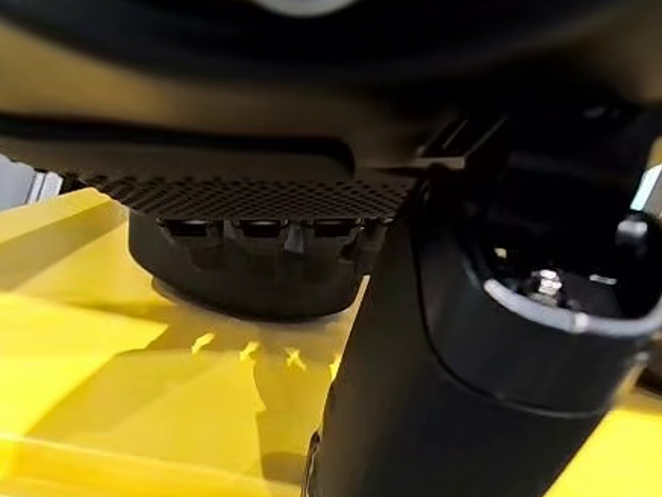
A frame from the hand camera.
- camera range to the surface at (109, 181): 72 mm
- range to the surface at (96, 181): 72 mm
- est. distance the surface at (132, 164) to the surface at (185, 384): 101 mm
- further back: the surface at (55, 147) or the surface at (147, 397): the surface at (147, 397)
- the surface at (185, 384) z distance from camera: 145 mm
